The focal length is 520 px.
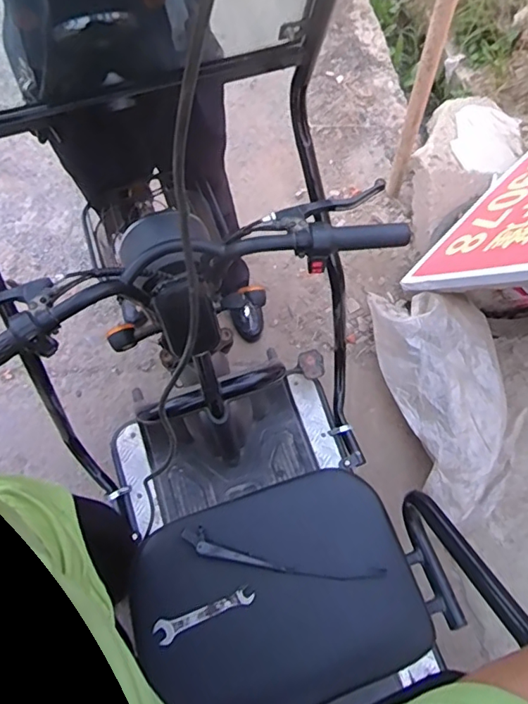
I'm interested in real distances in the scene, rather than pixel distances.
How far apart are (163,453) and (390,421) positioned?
674 mm

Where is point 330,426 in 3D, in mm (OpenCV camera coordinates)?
(179, 202, 1408)

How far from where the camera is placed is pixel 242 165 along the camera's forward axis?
6.447 ft

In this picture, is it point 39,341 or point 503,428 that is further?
point 503,428

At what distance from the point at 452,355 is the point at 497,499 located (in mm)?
439

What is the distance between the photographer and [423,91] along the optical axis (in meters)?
1.472

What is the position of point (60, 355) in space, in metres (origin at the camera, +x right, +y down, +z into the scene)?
(-0.674, 0.013, 1.733)

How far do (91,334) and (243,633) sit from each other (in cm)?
121.2

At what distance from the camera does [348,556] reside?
0.872m

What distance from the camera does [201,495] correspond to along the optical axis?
1.360 metres

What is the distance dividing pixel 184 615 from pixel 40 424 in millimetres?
1019

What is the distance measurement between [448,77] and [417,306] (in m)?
1.518

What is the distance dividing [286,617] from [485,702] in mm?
742

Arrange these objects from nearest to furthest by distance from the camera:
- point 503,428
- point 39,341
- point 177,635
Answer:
point 39,341 < point 177,635 < point 503,428

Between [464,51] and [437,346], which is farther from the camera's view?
[464,51]

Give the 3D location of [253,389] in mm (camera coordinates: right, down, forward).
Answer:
(-21, 78, 1082)

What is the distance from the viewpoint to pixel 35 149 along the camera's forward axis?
6.688 ft

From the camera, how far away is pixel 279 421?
139.6 centimetres

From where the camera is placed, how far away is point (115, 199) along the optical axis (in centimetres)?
116.9

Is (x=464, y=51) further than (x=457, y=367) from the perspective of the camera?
Yes

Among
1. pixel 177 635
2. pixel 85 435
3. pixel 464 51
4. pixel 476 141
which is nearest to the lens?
pixel 177 635

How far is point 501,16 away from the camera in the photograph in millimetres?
2268

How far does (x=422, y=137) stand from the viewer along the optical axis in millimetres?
1904
